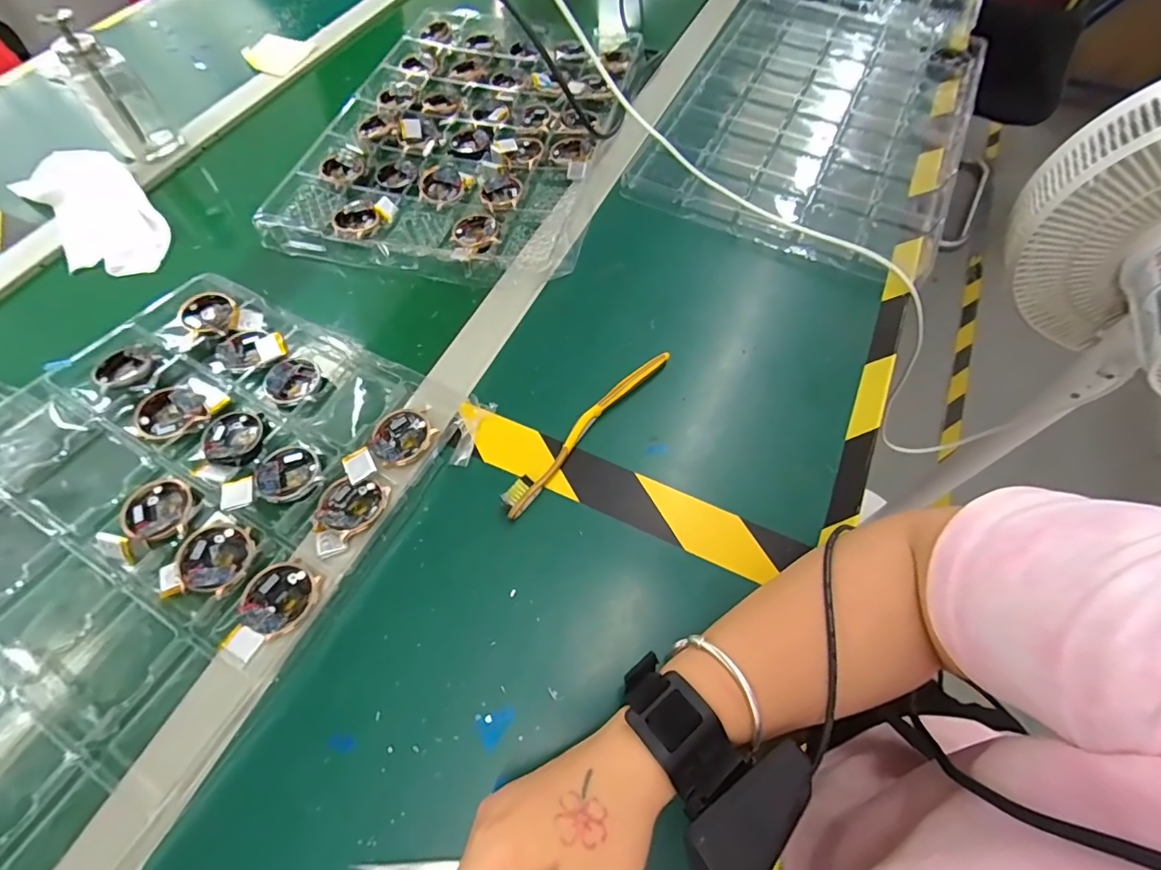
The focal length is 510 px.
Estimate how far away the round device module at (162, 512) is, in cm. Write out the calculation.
Edges: (120, 511), (195, 511)
Real span ≈ 5.3 cm
Apparent span = 195 - 120 = 75 px
Distance = focal length × real span / apparent span = 510 × 5.3 / 75 = 36.0 cm
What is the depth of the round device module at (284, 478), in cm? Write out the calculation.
Edges: (253, 477), (323, 477)
Real span ≈ 5.1 cm
Apparent span = 323 - 253 = 70 px
Distance = focal length × real span / apparent span = 510 × 5.1 / 70 = 37.2 cm
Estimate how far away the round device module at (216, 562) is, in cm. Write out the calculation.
Edges: (175, 558), (253, 558)
Real span ≈ 5.2 cm
Apparent span = 253 - 175 = 78 px
Distance = focal length × real span / apparent span = 510 × 5.2 / 78 = 34.0 cm
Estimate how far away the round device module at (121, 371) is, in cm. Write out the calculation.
Edges: (93, 378), (157, 360)
Real span ≈ 5.3 cm
Apparent span = √((157 - 93)² + (378 - 360)²) = 66 px
Distance = focal length × real span / apparent span = 510 × 5.3 / 66 = 41.0 cm
